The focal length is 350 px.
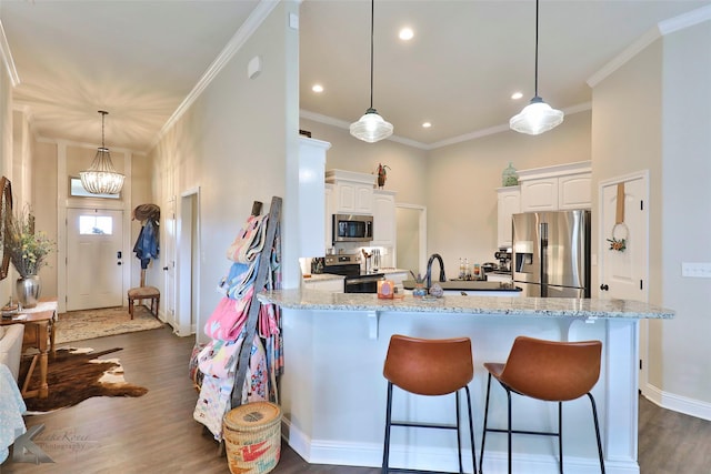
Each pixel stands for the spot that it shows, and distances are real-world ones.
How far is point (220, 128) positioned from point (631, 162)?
13.6ft

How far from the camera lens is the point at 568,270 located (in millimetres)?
4301

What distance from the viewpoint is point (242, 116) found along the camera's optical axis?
10.2ft

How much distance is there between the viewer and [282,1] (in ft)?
8.20

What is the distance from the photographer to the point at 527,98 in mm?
4512

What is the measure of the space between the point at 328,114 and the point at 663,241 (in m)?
4.18

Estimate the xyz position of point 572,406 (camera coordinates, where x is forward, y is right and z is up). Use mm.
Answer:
(2033, 1278, -1000)

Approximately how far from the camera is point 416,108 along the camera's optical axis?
4844 mm

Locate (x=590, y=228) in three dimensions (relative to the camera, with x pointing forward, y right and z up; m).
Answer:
(4.25, 2.89, 0.11)

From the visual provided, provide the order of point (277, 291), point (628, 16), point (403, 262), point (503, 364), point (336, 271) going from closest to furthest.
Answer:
point (503, 364)
point (277, 291)
point (628, 16)
point (336, 271)
point (403, 262)

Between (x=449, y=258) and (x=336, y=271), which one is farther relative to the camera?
(x=449, y=258)

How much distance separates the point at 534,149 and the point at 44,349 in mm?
6436

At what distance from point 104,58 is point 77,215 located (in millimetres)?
4283

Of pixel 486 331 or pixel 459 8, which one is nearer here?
pixel 486 331

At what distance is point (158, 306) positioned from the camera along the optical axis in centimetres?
608

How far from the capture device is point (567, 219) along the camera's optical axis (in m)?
4.35

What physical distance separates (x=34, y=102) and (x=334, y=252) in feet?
14.6

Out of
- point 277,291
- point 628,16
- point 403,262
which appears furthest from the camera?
point 403,262

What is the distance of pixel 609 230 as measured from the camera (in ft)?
12.1

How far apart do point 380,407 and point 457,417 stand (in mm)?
468

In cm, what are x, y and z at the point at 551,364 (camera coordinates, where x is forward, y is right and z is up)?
(167, 95, -62)

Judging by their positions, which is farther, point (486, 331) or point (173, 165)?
point (173, 165)

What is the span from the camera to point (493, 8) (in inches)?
109
